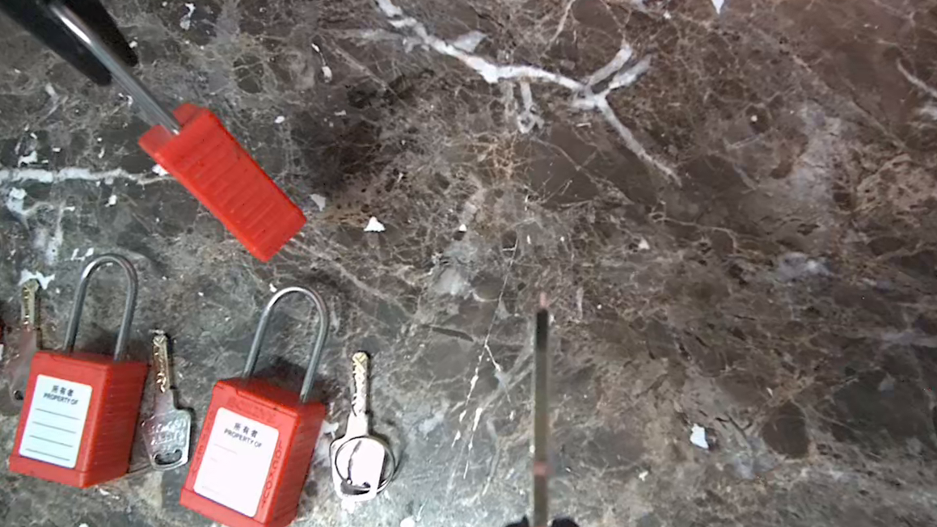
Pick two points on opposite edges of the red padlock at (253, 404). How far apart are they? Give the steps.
Physical span ≈ 4.3 cm
Endpoints: (213, 392), (321, 426)
Apparent span = √((321 - 213)² + (426 - 392)²) = 113 px
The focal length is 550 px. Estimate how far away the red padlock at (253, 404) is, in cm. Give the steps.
Distance from the camera = focal length × physical span / apparent span = 550 × 4.3 / 113 = 20.9 cm
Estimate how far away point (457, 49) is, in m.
0.235
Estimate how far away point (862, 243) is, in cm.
19.8
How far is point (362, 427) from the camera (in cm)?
21.8
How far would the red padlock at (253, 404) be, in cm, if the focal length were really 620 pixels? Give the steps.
Distance from the camera = focal length × physical span / apparent span = 620 × 4.3 / 113 = 23.6 cm
